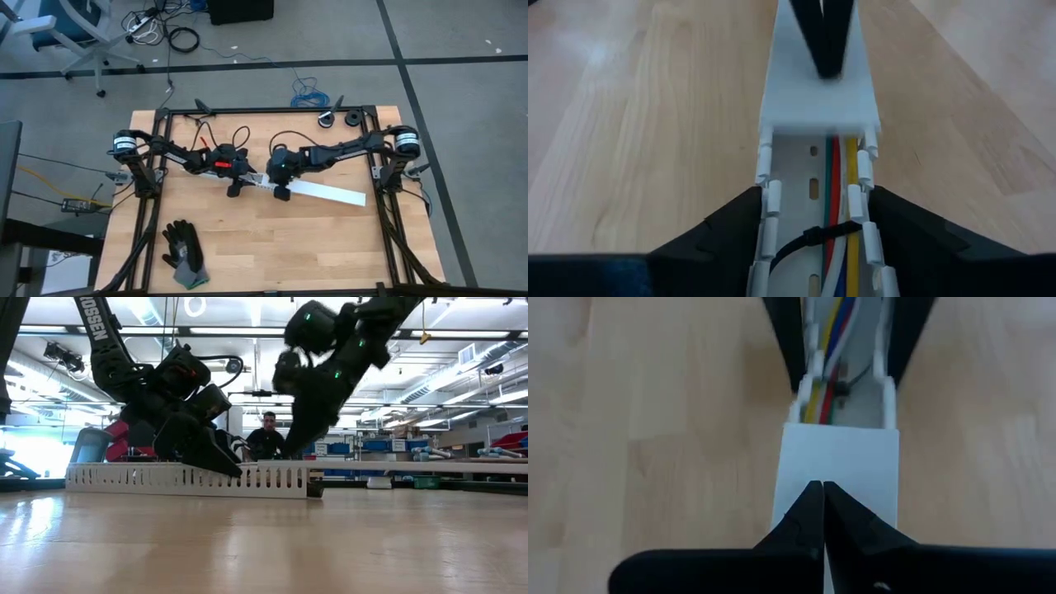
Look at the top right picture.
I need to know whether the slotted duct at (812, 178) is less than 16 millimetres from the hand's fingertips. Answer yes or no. No.
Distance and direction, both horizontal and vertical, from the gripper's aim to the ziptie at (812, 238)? Left by 2 millimetres, then down by 21 millimetres.
